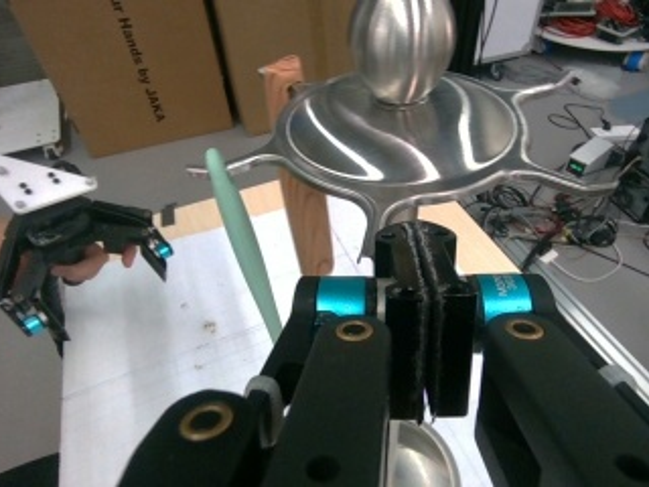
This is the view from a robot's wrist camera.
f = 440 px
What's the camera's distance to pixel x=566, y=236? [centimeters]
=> I'd estimate 144.9 cm.
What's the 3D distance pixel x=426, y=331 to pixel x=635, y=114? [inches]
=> It comes to 97.6 in.
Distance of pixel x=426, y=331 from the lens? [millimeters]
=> 80 mm from the camera.
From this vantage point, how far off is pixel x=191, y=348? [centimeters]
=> Its depth is about 54.7 cm.
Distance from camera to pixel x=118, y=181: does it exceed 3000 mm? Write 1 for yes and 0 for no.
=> 0
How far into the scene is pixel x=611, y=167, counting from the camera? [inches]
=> The depth is 64.8 in.
